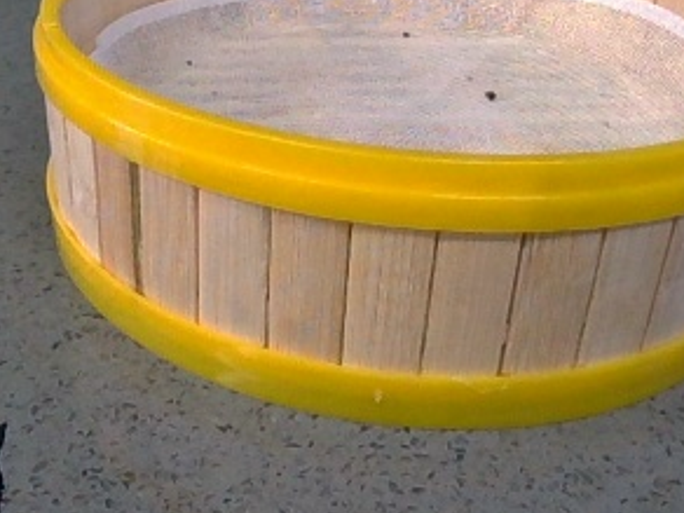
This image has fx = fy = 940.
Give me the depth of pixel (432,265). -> 19.1 cm
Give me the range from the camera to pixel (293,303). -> 20.1 cm
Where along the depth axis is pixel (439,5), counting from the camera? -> 36.9 cm
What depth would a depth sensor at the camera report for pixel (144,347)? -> 23.1 cm
